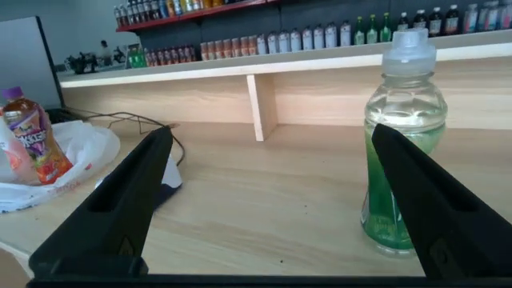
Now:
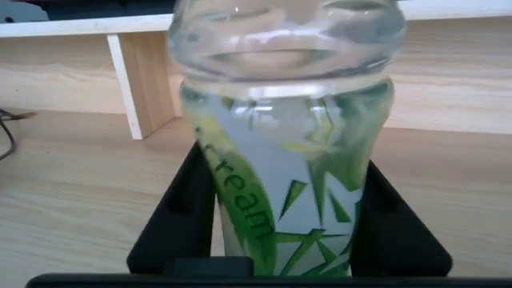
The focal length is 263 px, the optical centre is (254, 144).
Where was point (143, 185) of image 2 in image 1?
[280, 169]
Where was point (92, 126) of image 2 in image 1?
[223, 132]
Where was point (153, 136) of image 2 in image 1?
[269, 138]
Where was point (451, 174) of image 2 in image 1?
[500, 162]
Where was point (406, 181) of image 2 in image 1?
[462, 167]
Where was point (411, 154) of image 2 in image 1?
[468, 149]
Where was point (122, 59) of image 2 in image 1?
[254, 89]
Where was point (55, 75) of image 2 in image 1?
[192, 97]
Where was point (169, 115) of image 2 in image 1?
[275, 123]
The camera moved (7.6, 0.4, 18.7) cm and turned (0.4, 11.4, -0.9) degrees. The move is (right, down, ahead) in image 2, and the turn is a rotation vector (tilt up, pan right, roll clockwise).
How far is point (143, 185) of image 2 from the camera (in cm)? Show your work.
Match in image 1: (280, 169)
Lens distortion: small
With the camera's turn undone = (280, 169) rotated by (-0.4, -11.4, 0.9) degrees = (227, 171)
Disparity in x = 227 - 143 = 84 px
Pixels from centre = 227 - 254 = -27 px
Depth = (focal length · move right - pixels from centre · move ahead) / disparity = (263 · 7.6 - (-27) · 18.7) / 84 = (1998.8 - (-504.9)) / 84 = 2503.7 / 84 = 29.8 cm
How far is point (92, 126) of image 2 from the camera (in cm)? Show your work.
Match in image 1: (223, 132)
Lens distortion: small
With the camera's turn undone = (223, 132) rotated by (-0.4, -11.4, 0.9) degrees = (168, 132)
Disparity in x = 168 - 92 = 76 px
Pixels from centre = 168 - 254 = -86 px
Depth = (focal length · move right - pixels from centre · move ahead) / disparity = (263 · 7.6 - (-86) · 18.7) / 76 = (1998.8 - (-1608.2)) / 76 = 3607 / 76 = 47.5 cm
